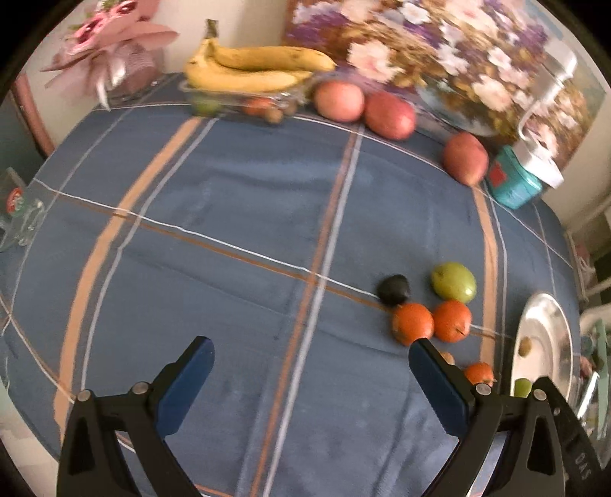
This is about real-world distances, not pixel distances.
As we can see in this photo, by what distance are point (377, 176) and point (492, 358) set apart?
0.254 meters

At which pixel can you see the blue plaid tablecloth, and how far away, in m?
(229, 214), 0.212 m

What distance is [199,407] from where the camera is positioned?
146mm

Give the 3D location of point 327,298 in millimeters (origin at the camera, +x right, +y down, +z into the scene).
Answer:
(16, 25, 195)

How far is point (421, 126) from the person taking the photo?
31.3cm

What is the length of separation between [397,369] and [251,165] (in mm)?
252

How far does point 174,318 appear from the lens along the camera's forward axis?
16.9 centimetres

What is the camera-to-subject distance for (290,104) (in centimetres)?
25.9

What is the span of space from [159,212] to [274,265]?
137 mm

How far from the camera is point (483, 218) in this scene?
261 millimetres

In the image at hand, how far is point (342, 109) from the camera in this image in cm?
26.8

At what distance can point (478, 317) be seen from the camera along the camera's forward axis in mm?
208

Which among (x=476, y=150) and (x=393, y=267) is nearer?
(x=393, y=267)

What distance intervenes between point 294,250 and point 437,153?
29.4 cm

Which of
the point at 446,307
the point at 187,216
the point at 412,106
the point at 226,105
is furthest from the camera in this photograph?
the point at 412,106

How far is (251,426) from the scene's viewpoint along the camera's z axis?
0.146 meters

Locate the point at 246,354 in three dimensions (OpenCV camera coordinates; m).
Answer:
(-0.048, 0.067, 0.169)

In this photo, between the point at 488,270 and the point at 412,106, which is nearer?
the point at 488,270
